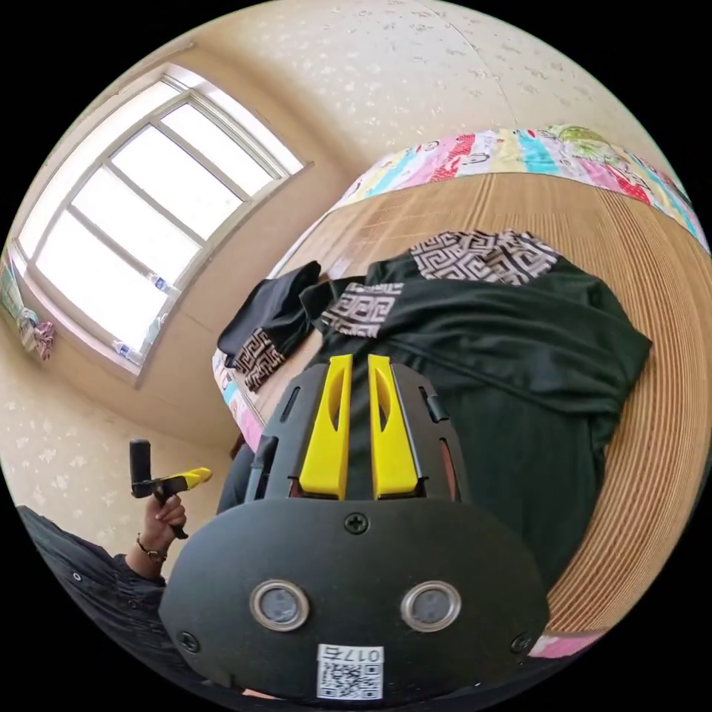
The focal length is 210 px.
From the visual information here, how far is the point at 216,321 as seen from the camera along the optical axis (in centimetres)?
105.1

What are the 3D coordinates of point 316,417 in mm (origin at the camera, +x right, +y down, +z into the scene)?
(-15, 22, 81)

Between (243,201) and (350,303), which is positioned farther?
(243,201)

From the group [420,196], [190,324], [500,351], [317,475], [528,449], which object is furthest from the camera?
[190,324]

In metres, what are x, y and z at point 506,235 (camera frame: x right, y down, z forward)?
(0.245, -0.203, 0.240)

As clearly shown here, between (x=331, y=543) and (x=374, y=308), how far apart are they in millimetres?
285

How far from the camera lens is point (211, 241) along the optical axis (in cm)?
97.4

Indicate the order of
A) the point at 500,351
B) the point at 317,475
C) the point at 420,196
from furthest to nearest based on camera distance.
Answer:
the point at 420,196 → the point at 500,351 → the point at 317,475

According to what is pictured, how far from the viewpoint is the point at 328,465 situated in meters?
0.064

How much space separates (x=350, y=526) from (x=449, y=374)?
182mm

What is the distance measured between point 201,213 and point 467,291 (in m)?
1.612

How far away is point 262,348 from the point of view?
0.395m

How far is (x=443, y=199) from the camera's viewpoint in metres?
0.382

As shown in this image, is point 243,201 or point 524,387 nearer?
point 524,387

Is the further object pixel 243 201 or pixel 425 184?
pixel 243 201

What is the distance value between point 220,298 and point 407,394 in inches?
50.59

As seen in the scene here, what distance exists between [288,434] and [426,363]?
18.0 cm

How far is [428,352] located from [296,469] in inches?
7.55

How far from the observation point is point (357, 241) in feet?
1.645

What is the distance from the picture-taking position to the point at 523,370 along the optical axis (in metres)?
0.151

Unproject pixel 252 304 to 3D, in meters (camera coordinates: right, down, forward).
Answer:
(-0.306, -0.178, 0.575)

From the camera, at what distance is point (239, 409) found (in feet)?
1.409

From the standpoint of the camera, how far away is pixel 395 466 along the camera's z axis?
6.4cm
